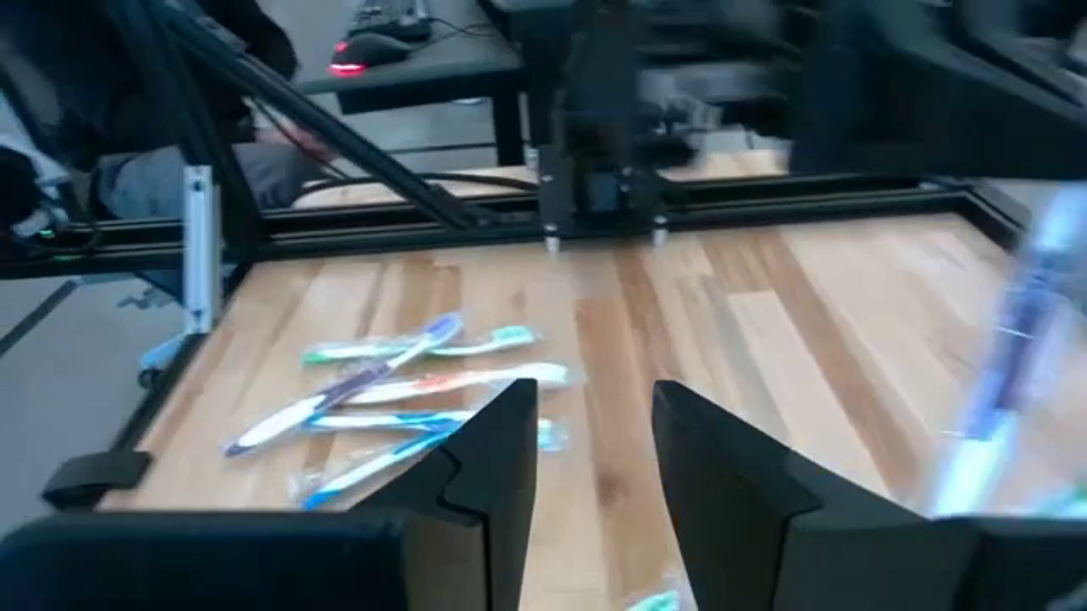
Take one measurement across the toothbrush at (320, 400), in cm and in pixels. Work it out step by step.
Actual size ≈ 18.6 cm
Opposite edges: (226, 455), (461, 318)
Size in the image = sqrt((461 - 226)^2 + (455 - 318)^2) = 272 px
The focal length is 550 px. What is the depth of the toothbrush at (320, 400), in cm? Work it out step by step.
Depth = focal length * actual size / size in the image = 550 * 18.6 / 272 = 37.6 cm
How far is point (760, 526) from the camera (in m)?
0.063
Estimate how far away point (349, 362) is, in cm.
43.9
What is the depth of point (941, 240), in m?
0.524
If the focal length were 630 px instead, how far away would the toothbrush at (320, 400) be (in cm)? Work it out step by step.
Depth = focal length * actual size / size in the image = 630 * 18.6 / 272 = 43.1 cm
